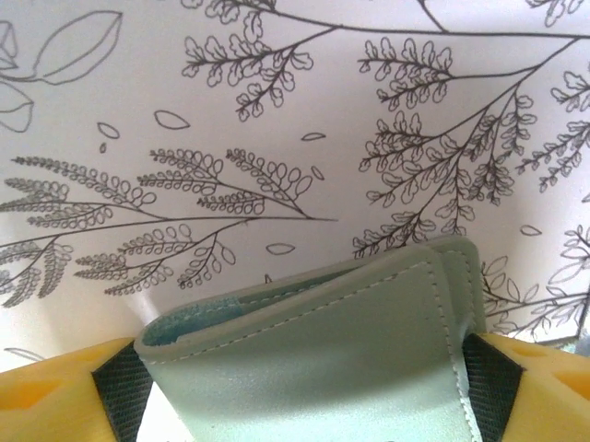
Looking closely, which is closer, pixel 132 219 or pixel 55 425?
pixel 55 425

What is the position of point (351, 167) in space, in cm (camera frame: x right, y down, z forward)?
(1.2, -1.2, 7.9)

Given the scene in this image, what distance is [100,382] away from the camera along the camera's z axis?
0.236 feet

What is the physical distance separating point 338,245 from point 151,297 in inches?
1.91

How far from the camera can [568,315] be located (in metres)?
0.098

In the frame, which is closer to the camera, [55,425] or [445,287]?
[55,425]

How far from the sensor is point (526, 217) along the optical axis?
86 mm

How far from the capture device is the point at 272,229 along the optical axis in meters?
0.084

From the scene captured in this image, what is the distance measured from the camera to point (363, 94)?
7.3 cm

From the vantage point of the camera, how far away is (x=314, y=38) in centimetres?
6.9

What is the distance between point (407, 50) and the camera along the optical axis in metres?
0.070

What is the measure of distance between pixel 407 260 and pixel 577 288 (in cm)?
5.5

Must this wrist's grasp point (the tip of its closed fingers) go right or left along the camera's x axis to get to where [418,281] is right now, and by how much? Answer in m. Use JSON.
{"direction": "right", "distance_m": 0.024}

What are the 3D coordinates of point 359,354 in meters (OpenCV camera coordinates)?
(0.014, 0.030, 0.082)

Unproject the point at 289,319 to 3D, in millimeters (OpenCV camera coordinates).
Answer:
(-2, 21, 77)

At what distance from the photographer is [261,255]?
8.6cm

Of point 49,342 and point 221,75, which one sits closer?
point 221,75

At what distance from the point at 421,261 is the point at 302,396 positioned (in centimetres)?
4.2

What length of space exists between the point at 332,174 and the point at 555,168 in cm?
5.1

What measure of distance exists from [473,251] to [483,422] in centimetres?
4.0

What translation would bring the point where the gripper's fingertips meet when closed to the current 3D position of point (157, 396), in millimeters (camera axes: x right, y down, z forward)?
(-43, 16, 9)

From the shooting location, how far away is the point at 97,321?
0.092 metres

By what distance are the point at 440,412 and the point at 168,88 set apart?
0.100 metres

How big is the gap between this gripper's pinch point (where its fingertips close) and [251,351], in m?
0.020
